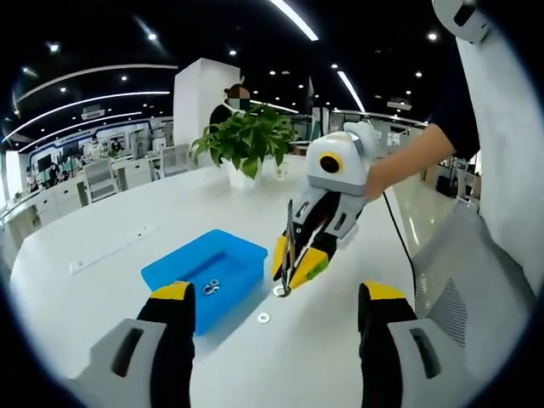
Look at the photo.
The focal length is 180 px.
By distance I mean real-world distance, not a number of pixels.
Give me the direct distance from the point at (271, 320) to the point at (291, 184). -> approx. 646 millimeters
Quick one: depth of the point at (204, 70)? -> approx. 2451 millimeters
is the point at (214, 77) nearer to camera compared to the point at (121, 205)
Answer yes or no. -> no
